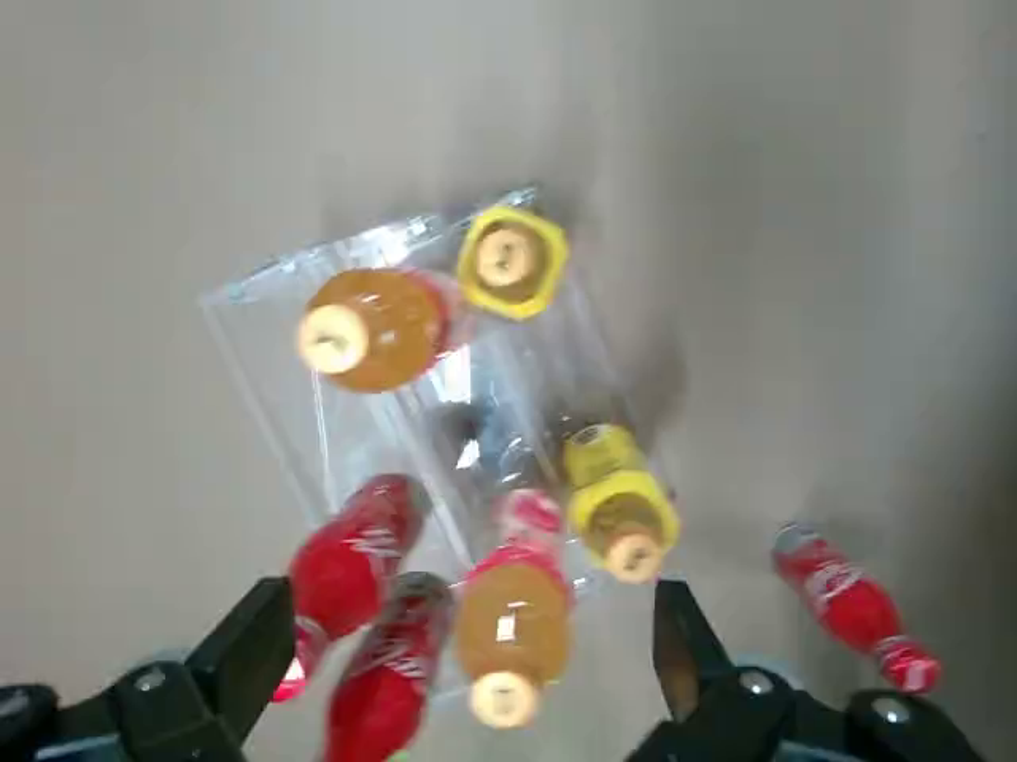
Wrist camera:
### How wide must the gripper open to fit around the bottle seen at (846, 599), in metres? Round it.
0.05 metres

